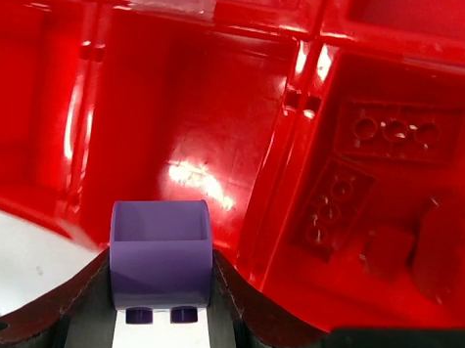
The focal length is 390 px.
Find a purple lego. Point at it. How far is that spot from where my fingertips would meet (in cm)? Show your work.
Where the fingertips would meet: pixel (163, 257), depth ≈ 14.9 cm
Purple lego: pixel (162, 240), depth ≈ 12.5 cm
Forward = object depth − fingertip depth = 12.5 − 14.9 = -2.4 cm
Right of the fingertips ≈ 0.0 cm
Down from the fingertips ≈ -0.8 cm
Straight-line distance = √(forward² + right² + down²) = √((-2.4)² + 0.0² + (-0.8)²) = 2.5 cm
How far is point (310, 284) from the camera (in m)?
0.265
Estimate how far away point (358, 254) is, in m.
0.249
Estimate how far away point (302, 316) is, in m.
0.245
